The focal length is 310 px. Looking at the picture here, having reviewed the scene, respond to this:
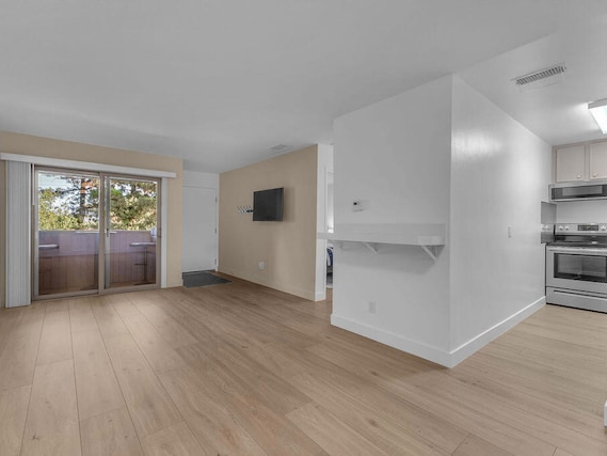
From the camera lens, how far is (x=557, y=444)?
1.62 metres

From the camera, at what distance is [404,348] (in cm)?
281

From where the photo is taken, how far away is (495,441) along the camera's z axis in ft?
5.40

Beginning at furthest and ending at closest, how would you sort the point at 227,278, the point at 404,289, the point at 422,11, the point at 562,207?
the point at 227,278
the point at 562,207
the point at 404,289
the point at 422,11

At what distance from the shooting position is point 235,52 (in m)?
2.28

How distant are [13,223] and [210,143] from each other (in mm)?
2813

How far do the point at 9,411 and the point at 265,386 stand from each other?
1.55 metres

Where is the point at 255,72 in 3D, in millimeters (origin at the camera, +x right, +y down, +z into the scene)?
(-397, -1292, 2557)

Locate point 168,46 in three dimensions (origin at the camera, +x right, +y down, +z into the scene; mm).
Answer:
(-967, -1296, 2217)

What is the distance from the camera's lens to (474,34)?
6.56 feet

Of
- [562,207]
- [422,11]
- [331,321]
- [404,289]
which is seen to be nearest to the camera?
[422,11]

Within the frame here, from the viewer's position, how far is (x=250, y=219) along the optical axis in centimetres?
632

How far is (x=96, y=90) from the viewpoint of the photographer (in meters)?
2.92

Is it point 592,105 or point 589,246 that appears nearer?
point 592,105

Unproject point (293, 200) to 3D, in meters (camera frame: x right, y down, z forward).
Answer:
(-0.16, -0.46, 5.11)

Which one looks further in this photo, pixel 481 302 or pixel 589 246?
pixel 589 246

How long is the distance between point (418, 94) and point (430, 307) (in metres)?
1.89

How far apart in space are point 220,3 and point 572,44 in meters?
2.33

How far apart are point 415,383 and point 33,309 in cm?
475

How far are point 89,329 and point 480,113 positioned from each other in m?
4.57

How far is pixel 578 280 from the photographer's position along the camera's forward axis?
4.11 meters

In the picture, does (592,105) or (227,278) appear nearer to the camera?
(592,105)

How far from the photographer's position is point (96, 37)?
2.13m
